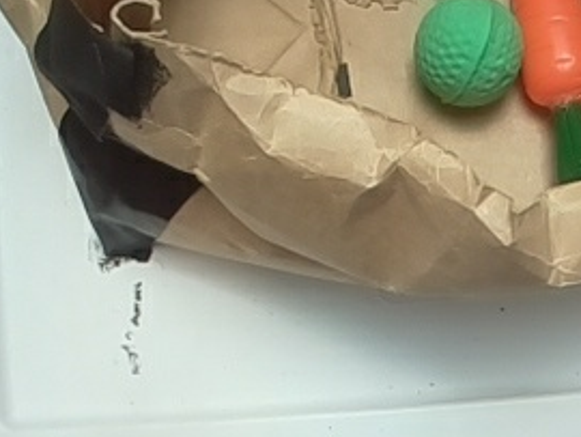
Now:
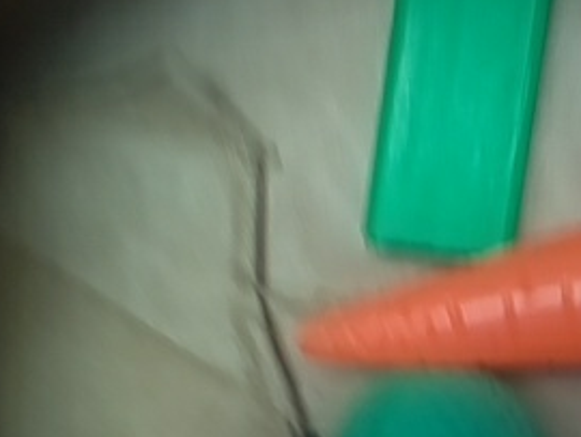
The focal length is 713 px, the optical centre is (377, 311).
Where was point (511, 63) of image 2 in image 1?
out of view
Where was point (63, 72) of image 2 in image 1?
out of view
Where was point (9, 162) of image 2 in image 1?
out of view
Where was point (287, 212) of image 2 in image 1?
out of view
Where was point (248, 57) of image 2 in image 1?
out of view
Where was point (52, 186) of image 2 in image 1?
out of view
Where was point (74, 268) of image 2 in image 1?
out of view
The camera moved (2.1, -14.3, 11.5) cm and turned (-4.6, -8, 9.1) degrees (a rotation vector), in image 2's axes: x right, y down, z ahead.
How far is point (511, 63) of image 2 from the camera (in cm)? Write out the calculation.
Same point in image 1: out of view, so can't triangulate
Depth by eye ≈ 13.1 cm
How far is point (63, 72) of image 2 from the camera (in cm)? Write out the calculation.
Same point in image 1: out of view, so can't triangulate
Depth by eye ≈ 15.0 cm
